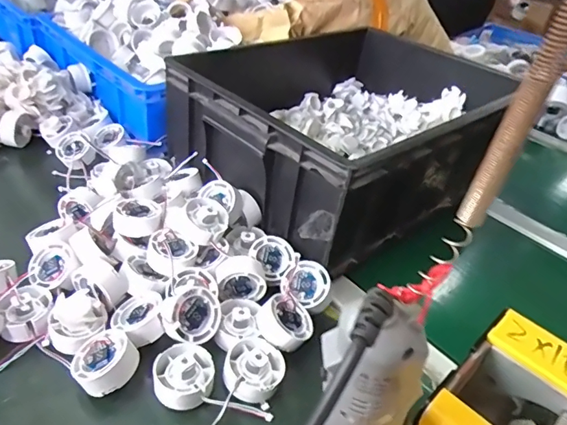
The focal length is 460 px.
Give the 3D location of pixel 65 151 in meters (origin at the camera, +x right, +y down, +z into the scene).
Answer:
(-0.338, -0.095, 0.692)

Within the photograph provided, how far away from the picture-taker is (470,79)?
31.28 inches

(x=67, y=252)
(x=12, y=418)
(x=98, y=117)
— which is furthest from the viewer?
(x=98, y=117)

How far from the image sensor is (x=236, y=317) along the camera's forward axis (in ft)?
1.54

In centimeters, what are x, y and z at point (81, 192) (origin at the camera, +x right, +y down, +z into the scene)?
(-25.4, -2.5, 56.2)

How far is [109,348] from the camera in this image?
407 mm

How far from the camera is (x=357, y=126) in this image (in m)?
0.75

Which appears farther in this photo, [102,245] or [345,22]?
[345,22]

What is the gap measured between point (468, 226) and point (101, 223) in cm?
47.5

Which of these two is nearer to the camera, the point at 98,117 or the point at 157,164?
the point at 157,164

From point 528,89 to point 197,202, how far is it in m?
0.43

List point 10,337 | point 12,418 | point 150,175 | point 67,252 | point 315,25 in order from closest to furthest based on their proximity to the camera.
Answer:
point 12,418 → point 10,337 → point 67,252 → point 150,175 → point 315,25

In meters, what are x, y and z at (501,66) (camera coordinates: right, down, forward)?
(0.539, -0.365, 1.193)

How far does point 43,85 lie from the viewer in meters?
0.73

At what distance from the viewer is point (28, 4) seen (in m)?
1.04

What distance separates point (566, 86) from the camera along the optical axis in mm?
1031

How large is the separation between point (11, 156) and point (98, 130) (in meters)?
0.14

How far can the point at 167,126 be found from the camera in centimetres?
70.1

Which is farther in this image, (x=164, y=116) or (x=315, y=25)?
(x=315, y=25)

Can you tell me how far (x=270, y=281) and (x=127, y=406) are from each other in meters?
0.20

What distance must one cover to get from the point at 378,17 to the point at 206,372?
78.6 centimetres

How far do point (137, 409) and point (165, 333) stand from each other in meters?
0.07

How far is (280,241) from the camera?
0.55 meters
